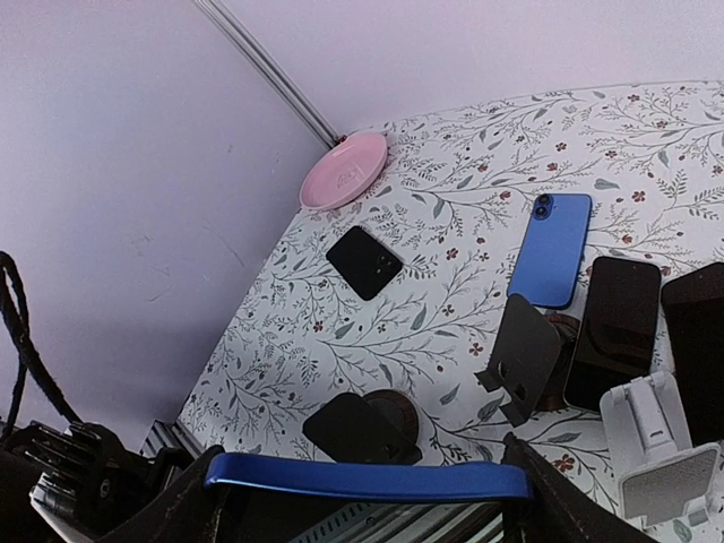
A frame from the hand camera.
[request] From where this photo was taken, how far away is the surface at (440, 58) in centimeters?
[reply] 57.4 cm.
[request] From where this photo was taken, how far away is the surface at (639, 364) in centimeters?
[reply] 25.3 cm.
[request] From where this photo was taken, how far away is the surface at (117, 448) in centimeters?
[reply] 10.2 cm.
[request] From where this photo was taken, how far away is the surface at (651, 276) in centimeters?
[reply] 28.3 cm.
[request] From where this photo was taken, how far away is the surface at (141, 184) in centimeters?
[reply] 61.2 cm.
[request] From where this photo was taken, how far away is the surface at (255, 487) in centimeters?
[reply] 6.5 cm.
